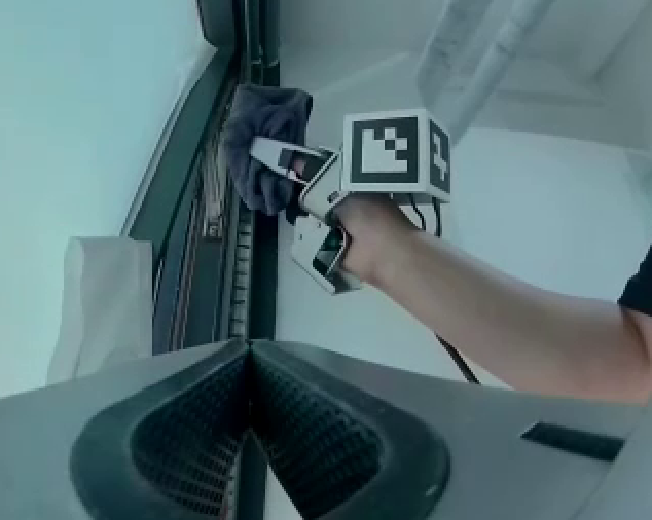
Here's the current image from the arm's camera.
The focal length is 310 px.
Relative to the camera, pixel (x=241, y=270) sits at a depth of 32 cm.
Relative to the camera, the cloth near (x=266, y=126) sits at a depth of 30 cm.
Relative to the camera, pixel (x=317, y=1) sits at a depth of 42 cm.
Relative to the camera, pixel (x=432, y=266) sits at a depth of 25 cm.
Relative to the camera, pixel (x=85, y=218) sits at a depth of 22 cm.
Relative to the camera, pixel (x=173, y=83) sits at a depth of 33 cm.
